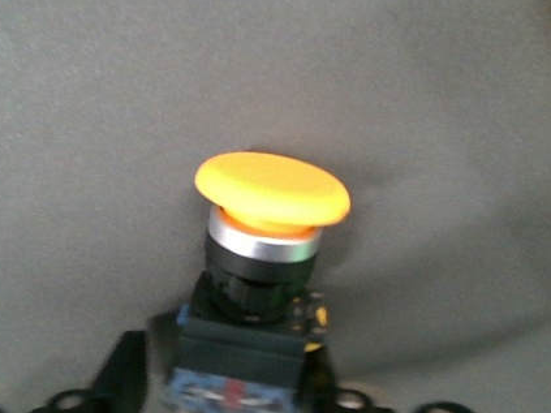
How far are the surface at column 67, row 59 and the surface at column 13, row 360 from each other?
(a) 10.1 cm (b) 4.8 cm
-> a
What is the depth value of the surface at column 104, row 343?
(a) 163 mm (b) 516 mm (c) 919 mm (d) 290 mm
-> a
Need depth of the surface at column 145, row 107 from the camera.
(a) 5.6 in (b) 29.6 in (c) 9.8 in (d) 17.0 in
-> a
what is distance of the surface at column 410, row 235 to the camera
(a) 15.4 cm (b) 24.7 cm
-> a
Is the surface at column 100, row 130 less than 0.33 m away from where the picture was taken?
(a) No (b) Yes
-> b
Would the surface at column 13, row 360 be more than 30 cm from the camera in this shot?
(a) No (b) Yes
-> a
